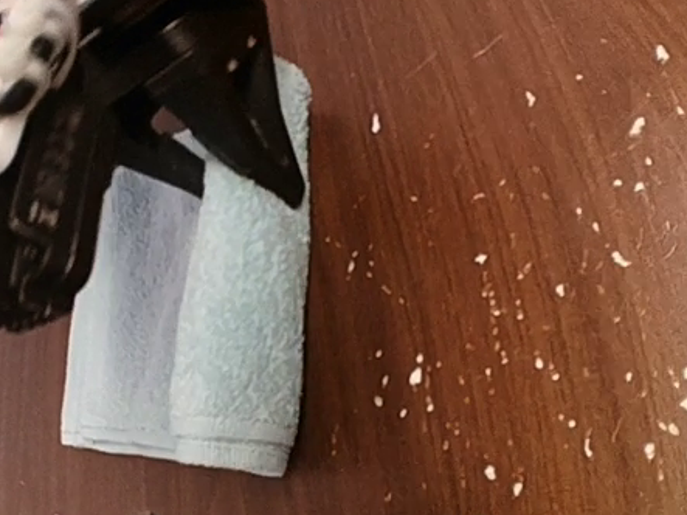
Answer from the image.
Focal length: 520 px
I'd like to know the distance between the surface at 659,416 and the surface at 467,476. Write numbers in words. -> sixty-one millimetres
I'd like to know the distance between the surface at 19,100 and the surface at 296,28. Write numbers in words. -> one hundred ninety-nine millimetres
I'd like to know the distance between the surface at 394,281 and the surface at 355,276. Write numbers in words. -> sixteen millimetres
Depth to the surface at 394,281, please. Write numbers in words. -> one hundred eighty-four millimetres
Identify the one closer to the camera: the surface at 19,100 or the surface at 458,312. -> the surface at 19,100
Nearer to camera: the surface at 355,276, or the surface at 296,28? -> the surface at 355,276
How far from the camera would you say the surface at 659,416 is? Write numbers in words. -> one hundred twenty-five millimetres
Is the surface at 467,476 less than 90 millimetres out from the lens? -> no
